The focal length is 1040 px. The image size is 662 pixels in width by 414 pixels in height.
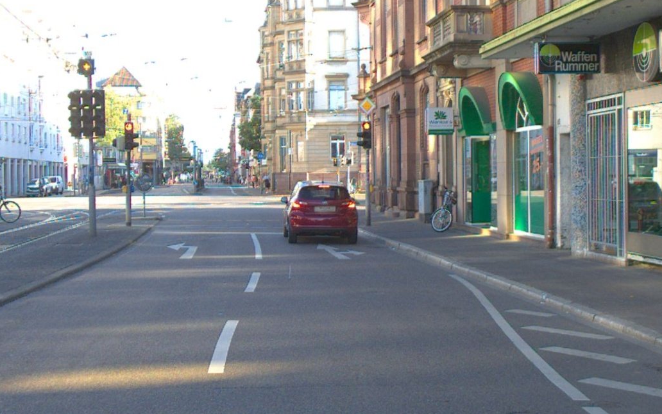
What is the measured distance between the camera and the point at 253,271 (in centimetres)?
1764

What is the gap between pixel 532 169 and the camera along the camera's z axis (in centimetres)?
2266

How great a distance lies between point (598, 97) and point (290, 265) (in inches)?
242

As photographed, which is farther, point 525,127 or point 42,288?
point 525,127

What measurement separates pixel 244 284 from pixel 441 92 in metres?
16.7

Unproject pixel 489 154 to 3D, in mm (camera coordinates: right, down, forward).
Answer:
(4304, -1362, 28218)

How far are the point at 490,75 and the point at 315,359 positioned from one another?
1740 cm

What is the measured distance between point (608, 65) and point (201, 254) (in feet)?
29.2

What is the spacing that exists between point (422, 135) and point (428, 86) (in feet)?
6.68

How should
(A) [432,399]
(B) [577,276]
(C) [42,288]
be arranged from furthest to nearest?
(B) [577,276]
(C) [42,288]
(A) [432,399]

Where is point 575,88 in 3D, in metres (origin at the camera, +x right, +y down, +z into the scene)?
(4.44, -2.05, 18.74)

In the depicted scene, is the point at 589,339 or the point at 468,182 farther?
the point at 468,182

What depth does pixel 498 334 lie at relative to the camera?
1040cm

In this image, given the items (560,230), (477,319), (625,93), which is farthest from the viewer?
(560,230)

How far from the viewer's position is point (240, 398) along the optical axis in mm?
7427

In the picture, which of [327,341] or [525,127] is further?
[525,127]

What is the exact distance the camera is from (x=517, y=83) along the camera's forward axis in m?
21.9

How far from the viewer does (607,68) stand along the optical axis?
1755 centimetres

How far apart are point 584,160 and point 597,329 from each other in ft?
27.1

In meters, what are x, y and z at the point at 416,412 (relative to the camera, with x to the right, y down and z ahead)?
(0.57, 1.31, 6.98)

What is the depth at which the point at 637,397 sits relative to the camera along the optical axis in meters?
7.49

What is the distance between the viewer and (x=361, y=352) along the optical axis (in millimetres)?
9274

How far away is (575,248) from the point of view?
1886 cm
